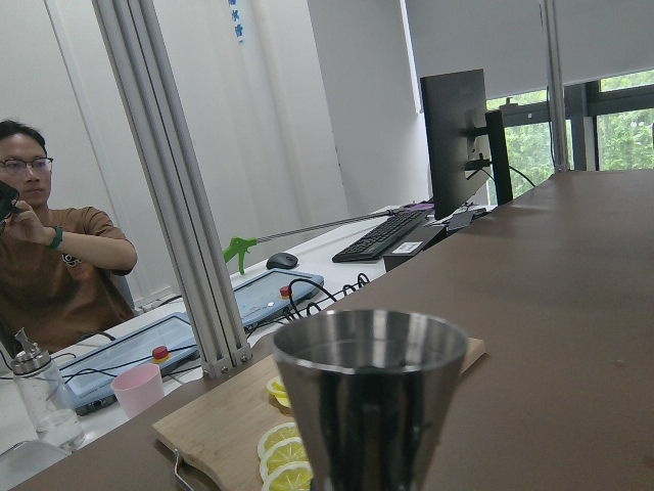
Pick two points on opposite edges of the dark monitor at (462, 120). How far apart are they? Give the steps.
Real size ≈ 31.0 cm
Opposite edges: (457, 73), (472, 194)
Size in the image = √((472 - 457)² + (194 - 73)²) = 122 px
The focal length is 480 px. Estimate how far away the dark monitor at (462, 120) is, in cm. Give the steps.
Distance from the camera = focal length · real size / size in the image = 480 · 31.0 / 122 = 122.0 cm
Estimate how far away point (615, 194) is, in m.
1.10
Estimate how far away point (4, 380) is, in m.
1.06
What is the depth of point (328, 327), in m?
0.19
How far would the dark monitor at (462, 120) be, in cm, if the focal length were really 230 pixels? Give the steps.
Distance from the camera = focal length · real size / size in the image = 230 · 31.0 / 122 = 58.4 cm
